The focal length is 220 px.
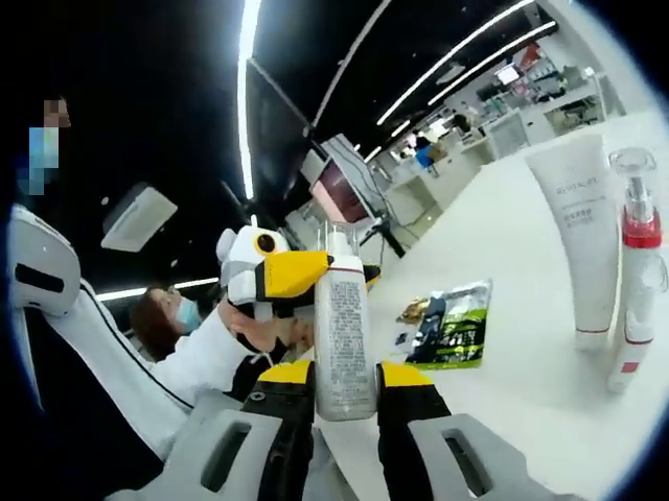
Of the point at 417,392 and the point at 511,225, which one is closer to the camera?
the point at 417,392

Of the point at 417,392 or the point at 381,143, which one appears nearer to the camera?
the point at 417,392

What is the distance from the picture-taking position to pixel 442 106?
3975 mm

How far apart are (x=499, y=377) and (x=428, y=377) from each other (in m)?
0.10

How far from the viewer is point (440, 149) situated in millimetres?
2428

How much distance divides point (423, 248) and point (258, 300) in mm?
541

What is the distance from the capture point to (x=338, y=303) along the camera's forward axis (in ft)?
0.38

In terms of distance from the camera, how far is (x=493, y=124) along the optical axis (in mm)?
1120

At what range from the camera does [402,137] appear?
15.035 ft

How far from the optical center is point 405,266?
23.55 inches

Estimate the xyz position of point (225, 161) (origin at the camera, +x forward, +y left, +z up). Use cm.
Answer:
(250.2, 170.2, 138.4)

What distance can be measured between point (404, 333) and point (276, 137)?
2.176 feet

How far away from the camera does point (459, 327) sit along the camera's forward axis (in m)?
0.27

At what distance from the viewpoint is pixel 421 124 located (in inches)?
171.21

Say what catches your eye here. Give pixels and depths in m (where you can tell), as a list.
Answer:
- tall white squeeze tube (580, 236)
- sachet pack (452, 325): 0.286 m

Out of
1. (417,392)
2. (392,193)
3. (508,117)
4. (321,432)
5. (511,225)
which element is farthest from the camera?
(392,193)

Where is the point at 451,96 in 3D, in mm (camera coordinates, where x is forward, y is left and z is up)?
(3709, -2435, 3879)

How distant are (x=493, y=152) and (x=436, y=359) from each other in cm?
168.9
